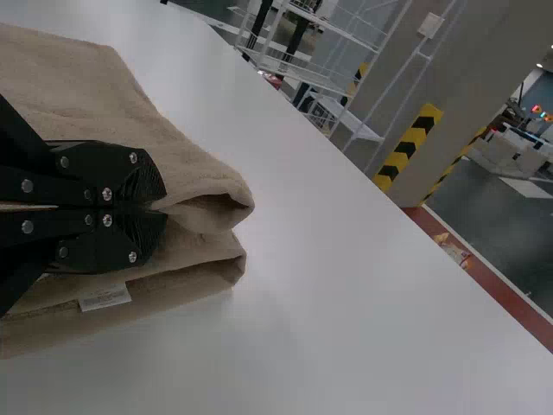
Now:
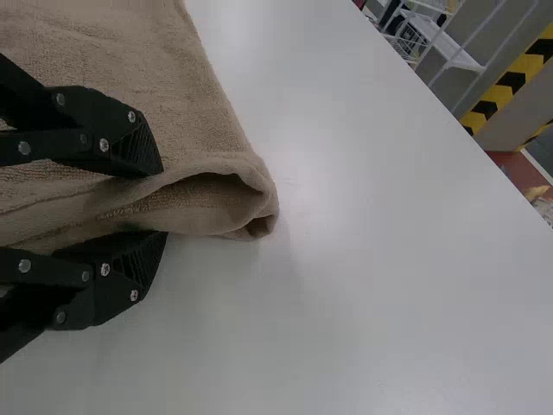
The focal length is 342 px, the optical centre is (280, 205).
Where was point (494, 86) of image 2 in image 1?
[393, 153]
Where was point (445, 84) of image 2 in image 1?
[354, 152]
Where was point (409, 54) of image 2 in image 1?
[322, 127]
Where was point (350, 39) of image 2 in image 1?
[277, 119]
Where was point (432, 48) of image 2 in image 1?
[340, 123]
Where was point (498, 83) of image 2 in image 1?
[395, 150]
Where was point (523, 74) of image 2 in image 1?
[413, 143]
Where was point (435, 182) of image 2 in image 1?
[361, 231]
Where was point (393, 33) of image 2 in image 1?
[306, 111]
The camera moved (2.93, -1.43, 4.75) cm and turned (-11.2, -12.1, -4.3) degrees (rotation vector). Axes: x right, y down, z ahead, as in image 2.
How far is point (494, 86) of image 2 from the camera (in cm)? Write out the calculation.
Same point in image 1: (393, 153)
Lens distortion: small
Without the rotation = (393, 153) rotated by (11.2, 12.1, 4.3) degrees = (496, 85)
Shift in x = 496 - 494 = 2 px, too small to triangulate
Depth by eye ~ 189.5 cm
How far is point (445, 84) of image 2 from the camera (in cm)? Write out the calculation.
Same point in image 1: (354, 152)
Lens distortion: small
Without the rotation = (354, 152) rotated by (11.2, 12.1, 4.3) degrees = (448, 83)
Shift in x = 448 - 445 = 3 px, too small to triangulate
Depth by eye ~ 209.2 cm
